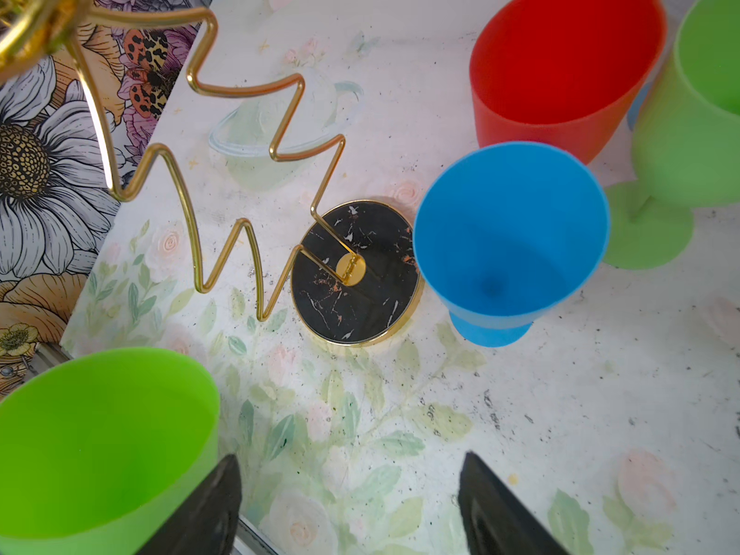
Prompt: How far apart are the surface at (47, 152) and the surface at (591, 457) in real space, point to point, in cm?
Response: Straight line: 83.0 cm.

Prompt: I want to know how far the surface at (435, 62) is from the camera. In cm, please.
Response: I'd estimate 40.1 cm.

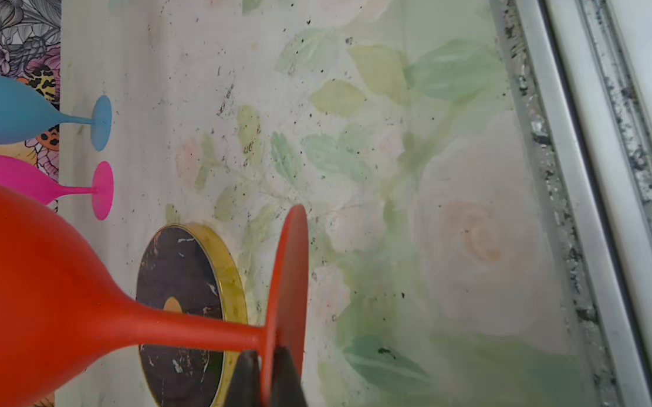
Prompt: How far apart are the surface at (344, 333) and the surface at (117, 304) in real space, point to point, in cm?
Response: Straight line: 17.7 cm.

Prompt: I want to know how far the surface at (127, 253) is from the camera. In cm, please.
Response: I'd estimate 45.1 cm.

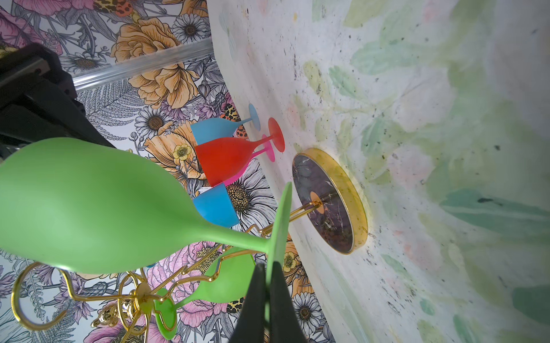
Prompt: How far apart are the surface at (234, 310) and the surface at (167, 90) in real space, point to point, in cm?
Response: Straight line: 78.7 cm.

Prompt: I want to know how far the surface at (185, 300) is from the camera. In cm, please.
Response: I'd estimate 33.9 cm.

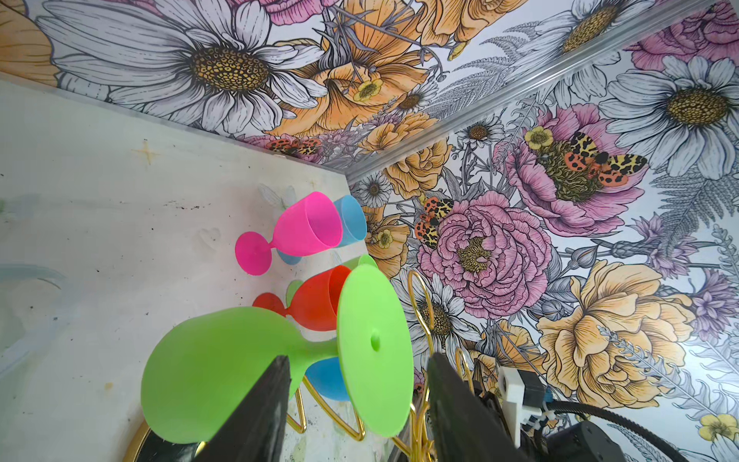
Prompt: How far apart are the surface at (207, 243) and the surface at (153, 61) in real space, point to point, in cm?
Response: Straight line: 23.1 cm.

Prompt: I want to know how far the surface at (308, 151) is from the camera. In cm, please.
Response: I'd estimate 68.6 cm.

